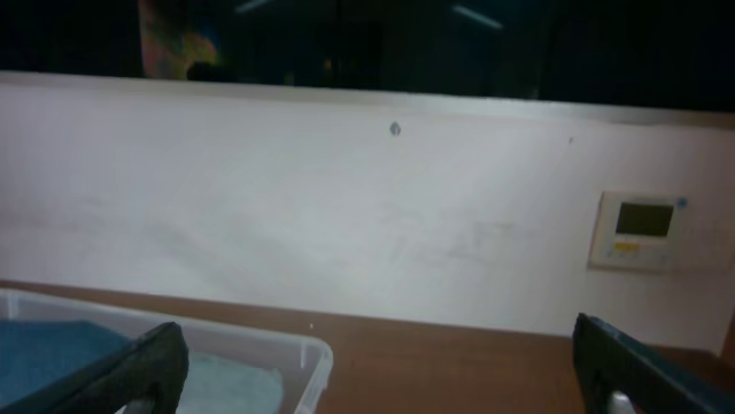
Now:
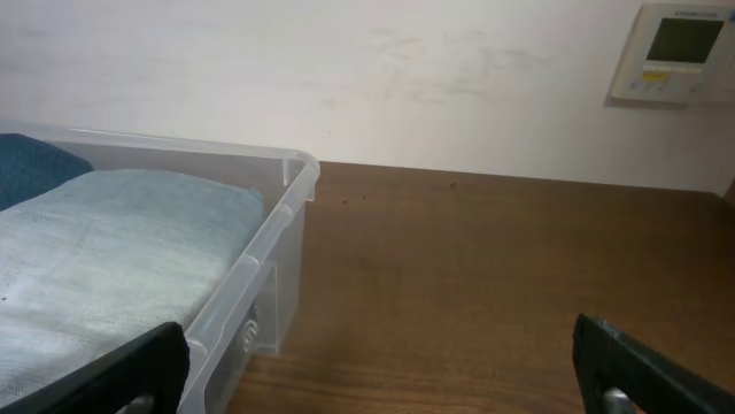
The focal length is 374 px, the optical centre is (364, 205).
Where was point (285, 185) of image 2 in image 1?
[302, 371]
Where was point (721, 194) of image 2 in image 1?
[718, 353]
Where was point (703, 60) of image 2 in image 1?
[664, 234]
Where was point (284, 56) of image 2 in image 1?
[303, 225]
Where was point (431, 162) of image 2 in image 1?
[433, 317]
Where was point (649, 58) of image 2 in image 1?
[618, 232]
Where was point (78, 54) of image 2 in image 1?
[129, 219]
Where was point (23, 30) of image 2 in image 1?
[90, 200]
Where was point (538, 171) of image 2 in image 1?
[535, 327]
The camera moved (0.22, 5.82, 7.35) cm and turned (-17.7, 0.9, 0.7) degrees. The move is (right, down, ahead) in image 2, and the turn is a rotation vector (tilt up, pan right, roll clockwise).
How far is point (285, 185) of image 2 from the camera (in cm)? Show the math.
In image 1: (302, 371)
Lens distortion: small
Without the rotation = (302, 371) rotated by (17.7, -0.9, -0.7) degrees = (302, 247)
Parallax in y = 247 - 185 = 62 px
Pixels from centre = 247 - 205 = 42 px
Depth = (focal length × move down - pixels from centre × move ahead) / parallax = (374 × 5.82 - 42 × 7.35) / 62 = (2176.68 - 308.7) / 62 = 1867.98 / 62 = 30.1 cm
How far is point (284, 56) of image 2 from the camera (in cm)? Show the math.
In image 1: (303, 225)
Lens distortion: small
Without the rotation = (303, 225) rotated by (17.7, -0.9, -0.7) degrees = (294, 108)
Parallax in y = 108 - 56 = 52 px
Pixels from centre = 108 - 205 = -97 px
Depth = (focal length × move down - pixels from centre × move ahead) / parallax = (374 × 5.82 - (-97) × 7.35) / 52 = (2176.68 - (-712.95)) / 52 = 2889.63 / 52 = 55.6 cm
